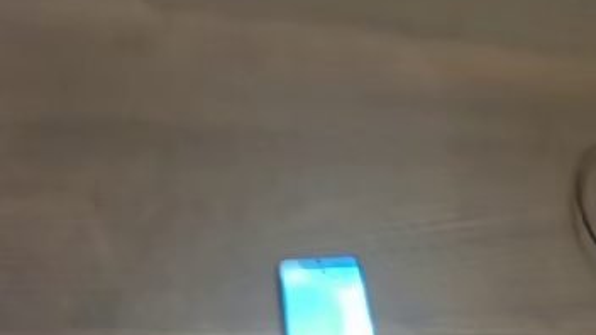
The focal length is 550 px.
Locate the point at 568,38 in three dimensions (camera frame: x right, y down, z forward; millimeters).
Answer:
(360, -174, 705)

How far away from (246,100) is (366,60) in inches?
6.18

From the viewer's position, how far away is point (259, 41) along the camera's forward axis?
0.639m

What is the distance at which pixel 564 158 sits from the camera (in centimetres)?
61.9

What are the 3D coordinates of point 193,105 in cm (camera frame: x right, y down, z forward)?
(-10.3, -6.1, 57.7)

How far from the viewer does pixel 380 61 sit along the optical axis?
0.652 m

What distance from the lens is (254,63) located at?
2.031 ft

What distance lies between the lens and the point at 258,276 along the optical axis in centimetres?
48.9

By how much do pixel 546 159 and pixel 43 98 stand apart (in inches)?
20.93

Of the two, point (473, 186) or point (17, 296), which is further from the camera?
point (473, 186)

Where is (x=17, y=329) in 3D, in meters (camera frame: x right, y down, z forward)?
(-0.213, 0.124, 0.441)

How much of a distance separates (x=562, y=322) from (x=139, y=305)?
0.392 meters

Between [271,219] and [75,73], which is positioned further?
[75,73]

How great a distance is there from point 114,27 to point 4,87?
12.4 cm

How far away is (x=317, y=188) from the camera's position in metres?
0.547

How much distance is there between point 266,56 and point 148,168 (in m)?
0.188

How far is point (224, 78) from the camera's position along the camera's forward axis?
1.976 ft

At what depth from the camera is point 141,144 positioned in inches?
21.40

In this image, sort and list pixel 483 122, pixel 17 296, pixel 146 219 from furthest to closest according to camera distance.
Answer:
pixel 483 122 > pixel 146 219 > pixel 17 296

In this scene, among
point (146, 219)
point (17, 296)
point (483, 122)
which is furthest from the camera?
point (483, 122)

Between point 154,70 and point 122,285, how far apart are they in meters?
0.232

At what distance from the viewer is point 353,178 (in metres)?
0.559

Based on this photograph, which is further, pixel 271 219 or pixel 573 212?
pixel 573 212
